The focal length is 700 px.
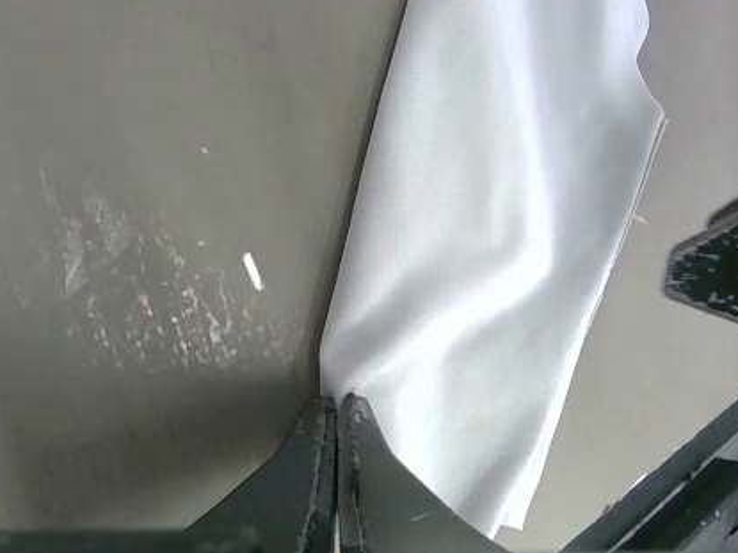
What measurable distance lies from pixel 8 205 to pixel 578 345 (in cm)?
15.1

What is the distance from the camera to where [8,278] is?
0.11 m

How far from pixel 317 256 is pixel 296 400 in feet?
0.10

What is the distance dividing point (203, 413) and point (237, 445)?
11 millimetres

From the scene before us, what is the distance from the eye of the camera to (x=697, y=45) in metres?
0.23

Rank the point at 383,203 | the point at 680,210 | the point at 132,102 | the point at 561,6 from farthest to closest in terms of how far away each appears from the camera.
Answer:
the point at 680,210, the point at 561,6, the point at 383,203, the point at 132,102

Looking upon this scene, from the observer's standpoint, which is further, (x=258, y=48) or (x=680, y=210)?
(x=680, y=210)

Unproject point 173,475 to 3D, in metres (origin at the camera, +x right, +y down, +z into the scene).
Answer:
(-0.038, 0.038, 0.130)

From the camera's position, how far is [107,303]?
0.391 feet

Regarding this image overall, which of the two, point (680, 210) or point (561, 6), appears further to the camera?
point (680, 210)

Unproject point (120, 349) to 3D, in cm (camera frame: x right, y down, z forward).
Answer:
(-4.4, 1.3, 12.1)

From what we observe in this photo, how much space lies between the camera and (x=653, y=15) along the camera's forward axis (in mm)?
216

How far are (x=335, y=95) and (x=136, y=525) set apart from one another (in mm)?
94

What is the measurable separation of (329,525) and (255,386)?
0.06 m

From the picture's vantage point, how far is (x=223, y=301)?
0.438ft

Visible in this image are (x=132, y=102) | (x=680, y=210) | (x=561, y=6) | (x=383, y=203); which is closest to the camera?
(x=132, y=102)

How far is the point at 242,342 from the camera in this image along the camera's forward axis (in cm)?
13.7

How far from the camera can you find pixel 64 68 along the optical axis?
112 millimetres

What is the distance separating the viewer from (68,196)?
11.4cm

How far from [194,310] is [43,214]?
0.03m

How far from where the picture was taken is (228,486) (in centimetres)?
13.8

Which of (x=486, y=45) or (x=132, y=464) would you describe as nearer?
(x=132, y=464)

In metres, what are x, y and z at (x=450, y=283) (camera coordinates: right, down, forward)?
(0.019, 0.002, 0.166)
